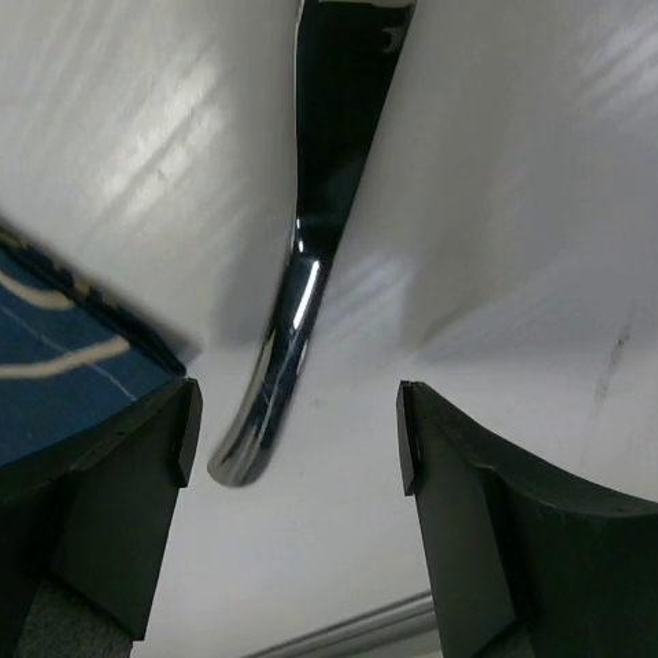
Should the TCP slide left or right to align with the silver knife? right
